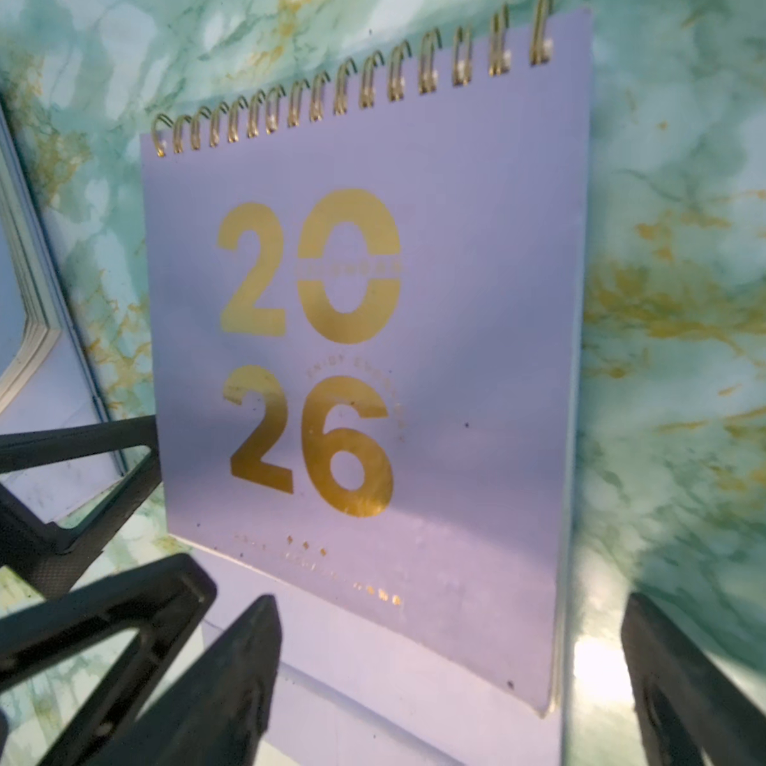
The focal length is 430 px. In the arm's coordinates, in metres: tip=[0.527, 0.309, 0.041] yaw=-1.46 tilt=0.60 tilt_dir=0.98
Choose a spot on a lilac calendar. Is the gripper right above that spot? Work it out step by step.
Lilac calendar: at (366, 225)
Where the gripper would land: (471, 581)
Error right in the image: about -0.027 m
Error up in the image: about 0.084 m
Image right, in the arm's axes = (cos(yaw), sin(yaw)) = (cos(-1.46), sin(-1.46)) = (0.111, -0.994)
Image up, in the arm's axes = (-sin(yaw), cos(yaw)) = (0.994, 0.111)
Move = error right * image right + error up * image up = -0.027 * (0.111, -0.994) + 0.084 * (0.994, 0.111) = (0.080, 0.036) m
New position = tip + move = (0.527, 0.309) + (0.080, 0.036) = (0.607, 0.345) m
Distance to move = sqrt(0.080^2 + 0.036^2) = 0.088 m
Lined up (within 0.02 m)? 0.088 >= 0.02, so no
